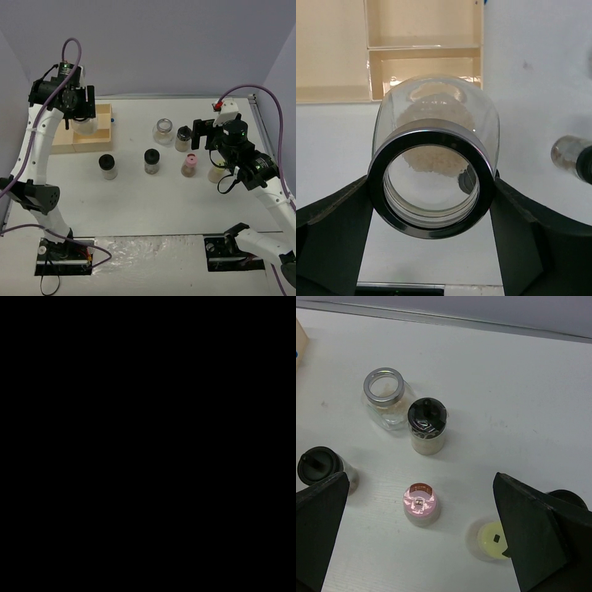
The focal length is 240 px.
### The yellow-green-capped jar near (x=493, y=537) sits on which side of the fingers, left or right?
right

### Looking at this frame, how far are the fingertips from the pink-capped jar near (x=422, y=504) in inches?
7.5 inches

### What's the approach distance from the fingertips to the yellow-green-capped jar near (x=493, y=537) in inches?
1.2 inches

